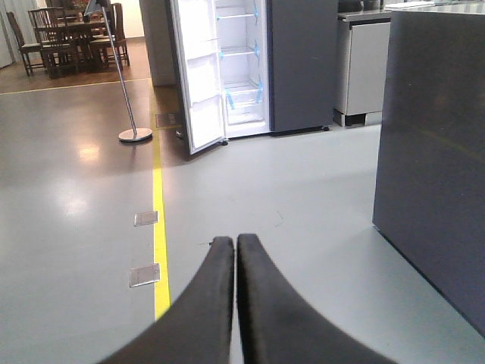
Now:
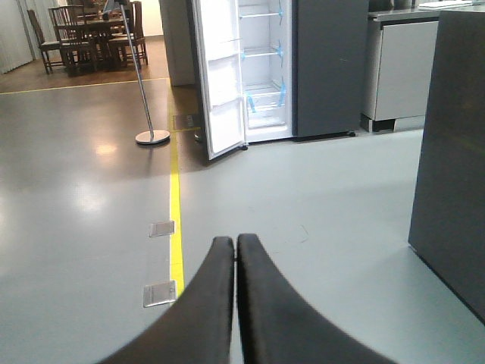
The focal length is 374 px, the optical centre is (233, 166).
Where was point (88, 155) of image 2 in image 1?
[72, 153]
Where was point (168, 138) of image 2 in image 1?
[151, 135]
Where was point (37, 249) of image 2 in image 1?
[25, 241]
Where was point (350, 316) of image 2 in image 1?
[319, 287]
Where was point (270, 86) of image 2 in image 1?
[248, 84]
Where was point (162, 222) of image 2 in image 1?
[146, 212]
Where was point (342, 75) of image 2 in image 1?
[315, 72]
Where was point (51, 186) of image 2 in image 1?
[37, 182]
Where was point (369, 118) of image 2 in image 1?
[341, 113]
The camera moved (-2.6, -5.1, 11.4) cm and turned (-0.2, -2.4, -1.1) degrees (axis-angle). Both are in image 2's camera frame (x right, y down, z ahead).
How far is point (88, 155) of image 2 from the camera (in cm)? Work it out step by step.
Same point in image 1: (72, 153)
Lens distortion: small
Without the rotation = (72, 153) rotated by (0.2, 2.4, 1.1) degrees = (91, 149)
Disparity in y = 149 − 155 = -6 px, too small to triangulate
Depth by eye ≈ 272.9 cm
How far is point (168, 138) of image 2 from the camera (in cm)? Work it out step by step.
Same point in image 1: (151, 135)
Lens distortion: small
Without the rotation = (151, 135) rotated by (0.2, 2.4, 1.1) degrees = (168, 133)
Disparity in y = 133 − 138 = -5 px, too small to triangulate
Depth by eye ≈ 291.5 cm
